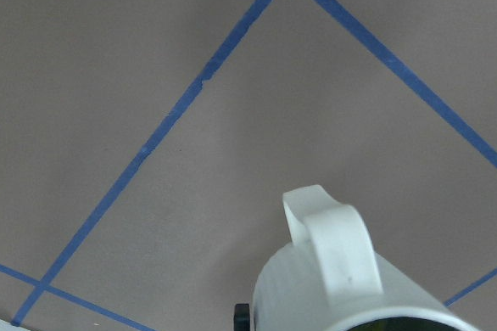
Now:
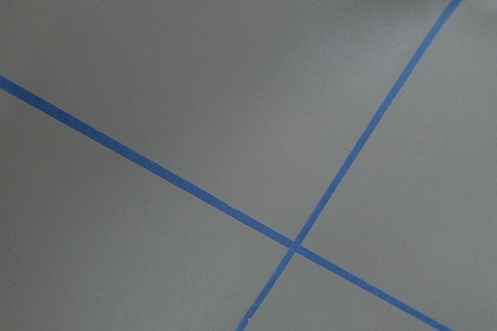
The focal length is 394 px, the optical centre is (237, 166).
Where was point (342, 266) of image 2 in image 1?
[367, 23]
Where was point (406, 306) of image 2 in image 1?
[462, 121]
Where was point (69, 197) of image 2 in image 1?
out of view
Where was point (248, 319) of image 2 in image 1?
[202, 80]
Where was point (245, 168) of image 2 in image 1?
out of view
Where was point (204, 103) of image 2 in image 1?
out of view
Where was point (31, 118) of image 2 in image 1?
out of view
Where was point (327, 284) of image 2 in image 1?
[337, 50]
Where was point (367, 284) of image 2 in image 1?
[405, 67]
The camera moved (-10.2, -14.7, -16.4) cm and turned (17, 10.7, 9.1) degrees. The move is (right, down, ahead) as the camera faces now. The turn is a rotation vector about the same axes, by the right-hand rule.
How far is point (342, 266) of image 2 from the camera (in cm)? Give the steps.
In image 1: (367, 23)
Lens distortion: small
With the camera's turn undone = (367, 23) rotated by (-17, -10.7, -9.1) degrees = (271, 137)
Parallax in y = 137 − 266 = -129 px
Pixels from centre = 137 − 166 = -29 px
Depth = (focal length × move down − pixels from centre × move ahead) / parallax = (394 × (-14.7) − (-29) × (-16.4)) / (-129) = (-5791.8 − 475.6) / (-129) = -6267.4 / (-129) = 48.6 cm
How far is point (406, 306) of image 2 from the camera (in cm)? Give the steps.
In image 1: (462, 121)
Lens distortion: small
With the camera's turn undone = (462, 121) rotated by (-17, -10.7, -9.1) degrees = (373, 211)
Parallax in y = 211 − 306 = -95 px
Pixels from centre = 211 − 166 = 45 px
Depth = (focal length × move down − pixels from centre × move ahead) / parallax = (394 × (-14.7) − 45 × (-16.4)) / (-95) = (-5791.8 − (-738)) / (-95) = -5053.8 / (-95) = 53.2 cm
